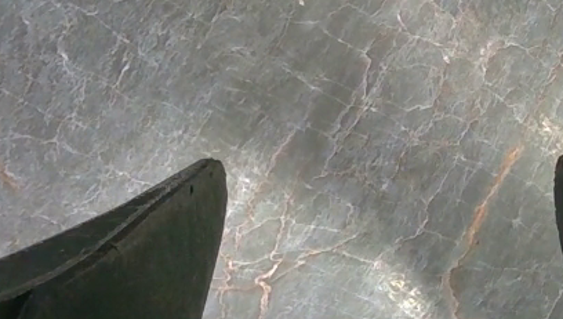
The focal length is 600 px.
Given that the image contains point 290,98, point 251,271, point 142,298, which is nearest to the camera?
point 142,298

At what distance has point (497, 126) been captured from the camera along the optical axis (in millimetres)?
272

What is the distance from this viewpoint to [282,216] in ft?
0.848

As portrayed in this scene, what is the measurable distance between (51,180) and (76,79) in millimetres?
37

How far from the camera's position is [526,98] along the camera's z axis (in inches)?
10.64

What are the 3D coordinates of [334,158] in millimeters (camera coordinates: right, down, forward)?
(23, -1, 255)

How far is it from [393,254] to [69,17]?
16.9cm

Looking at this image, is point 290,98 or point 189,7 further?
point 290,98

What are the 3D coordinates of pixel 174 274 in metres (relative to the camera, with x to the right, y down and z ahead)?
(-0.019, 0.021, 0.121)

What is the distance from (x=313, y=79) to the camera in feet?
0.787

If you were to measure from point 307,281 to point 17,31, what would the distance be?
15.1 cm

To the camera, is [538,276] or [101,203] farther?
[538,276]

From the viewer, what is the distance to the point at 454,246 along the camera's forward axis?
290mm

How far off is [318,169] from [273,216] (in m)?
0.027

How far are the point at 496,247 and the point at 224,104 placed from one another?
16.0cm

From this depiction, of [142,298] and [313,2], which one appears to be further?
[313,2]

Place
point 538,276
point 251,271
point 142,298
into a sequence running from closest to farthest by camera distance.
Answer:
point 142,298
point 251,271
point 538,276

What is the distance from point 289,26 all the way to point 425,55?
62 millimetres

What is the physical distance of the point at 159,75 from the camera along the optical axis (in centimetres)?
22.5

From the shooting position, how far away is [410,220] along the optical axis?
10.91 inches

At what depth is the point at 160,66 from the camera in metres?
0.224

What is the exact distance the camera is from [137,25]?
0.217m

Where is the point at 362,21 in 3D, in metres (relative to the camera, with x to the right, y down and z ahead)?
(0.032, -0.056, 0.236)
